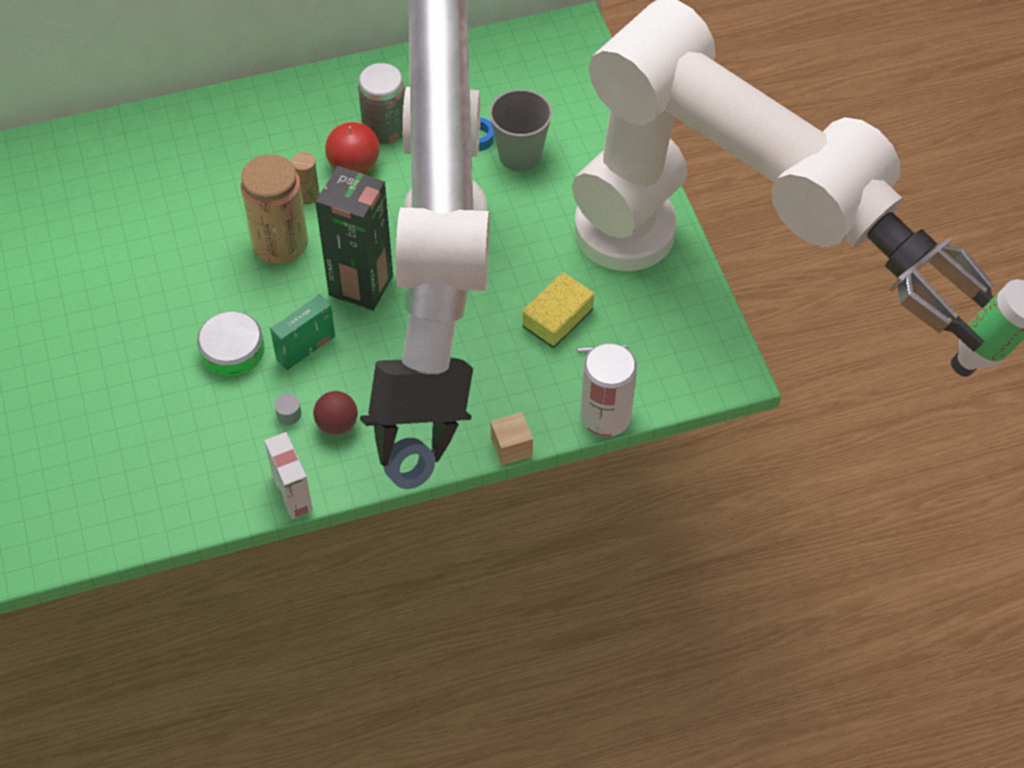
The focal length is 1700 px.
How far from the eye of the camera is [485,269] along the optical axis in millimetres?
1801

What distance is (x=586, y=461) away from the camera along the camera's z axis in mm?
2913

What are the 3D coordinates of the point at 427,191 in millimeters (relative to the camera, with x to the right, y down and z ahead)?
(-90, -206, 1819)

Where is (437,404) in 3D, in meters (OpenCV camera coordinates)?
(-0.082, 0.023, 1.879)

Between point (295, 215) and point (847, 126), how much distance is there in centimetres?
73.0

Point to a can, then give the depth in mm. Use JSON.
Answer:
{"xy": [230, 343], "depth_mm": 2209}

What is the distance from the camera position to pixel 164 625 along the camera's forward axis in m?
2.74

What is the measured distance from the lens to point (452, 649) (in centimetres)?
272.0

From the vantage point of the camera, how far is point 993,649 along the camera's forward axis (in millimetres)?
2725

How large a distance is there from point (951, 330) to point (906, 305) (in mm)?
60

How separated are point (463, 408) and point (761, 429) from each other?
1160 mm

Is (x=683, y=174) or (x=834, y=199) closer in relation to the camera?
(x=834, y=199)

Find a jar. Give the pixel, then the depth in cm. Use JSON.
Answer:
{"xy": [382, 101], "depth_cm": 236.8}

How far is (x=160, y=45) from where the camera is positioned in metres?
2.41

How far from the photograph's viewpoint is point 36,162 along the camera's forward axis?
2.42m

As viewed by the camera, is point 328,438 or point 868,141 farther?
point 328,438

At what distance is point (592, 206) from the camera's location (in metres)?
2.26

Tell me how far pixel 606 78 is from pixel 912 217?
1329mm
